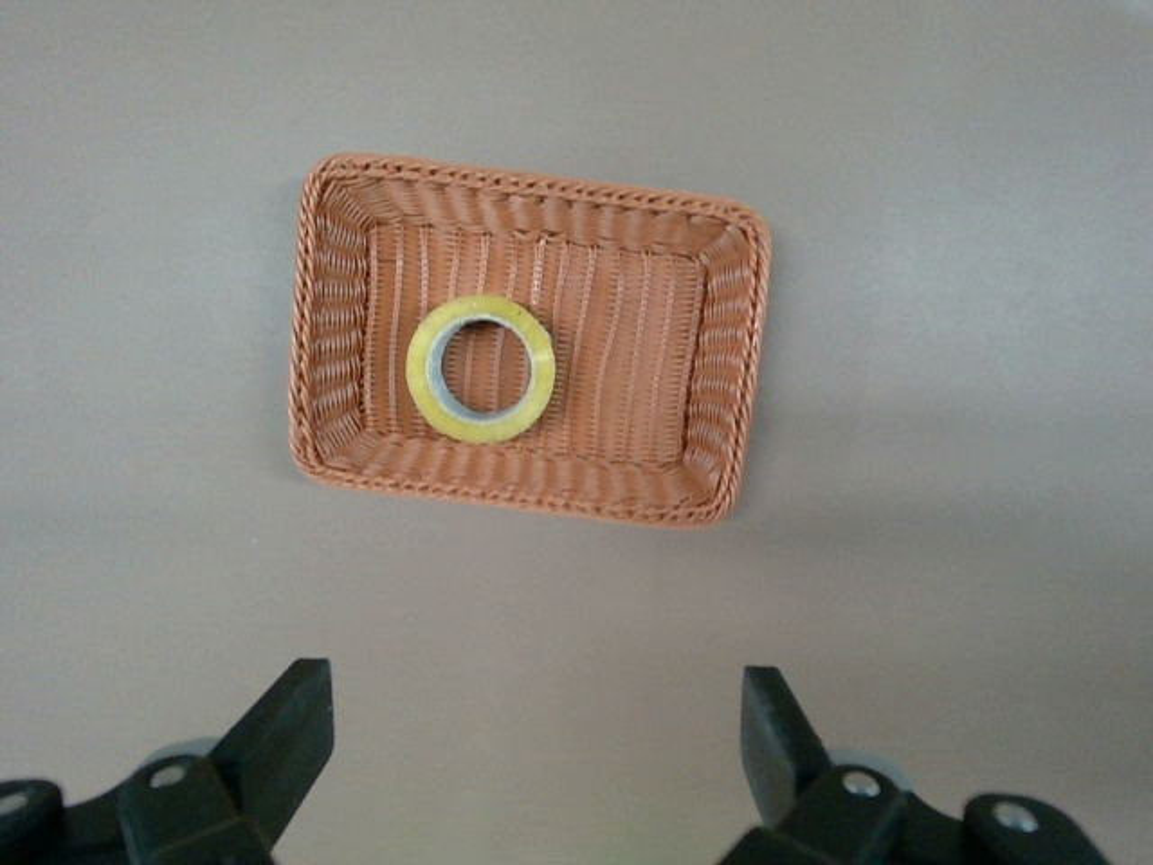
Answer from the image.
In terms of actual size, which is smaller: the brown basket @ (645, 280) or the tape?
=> The tape.
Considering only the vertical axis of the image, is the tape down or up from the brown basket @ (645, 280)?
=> Down.
